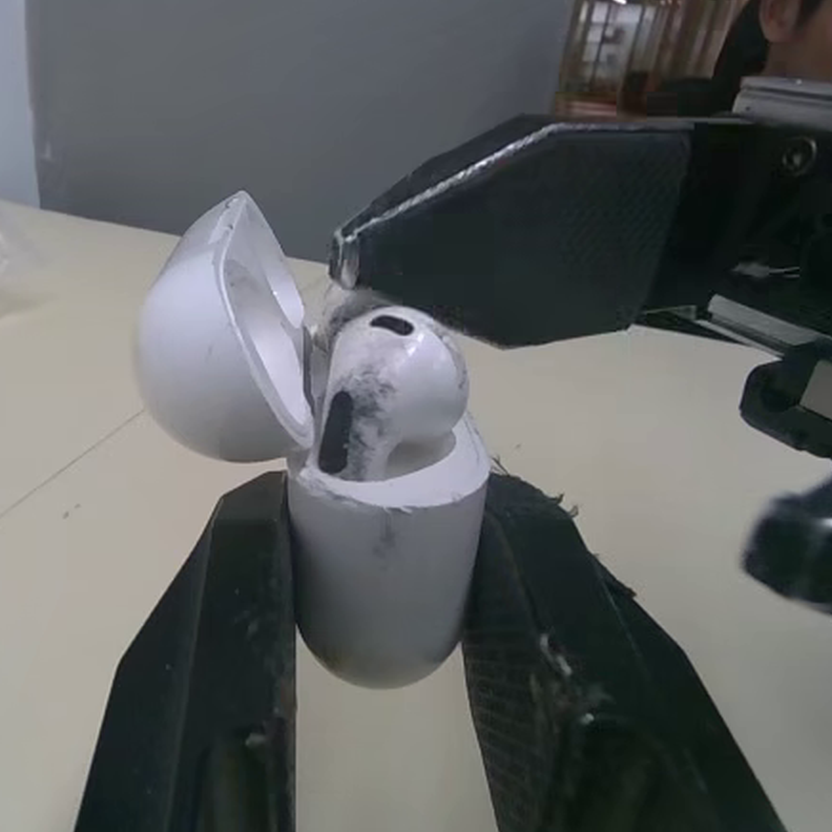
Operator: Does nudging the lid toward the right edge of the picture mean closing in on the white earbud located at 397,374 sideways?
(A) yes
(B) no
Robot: (A)
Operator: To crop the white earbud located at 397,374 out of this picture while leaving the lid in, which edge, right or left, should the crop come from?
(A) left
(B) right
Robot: (B)
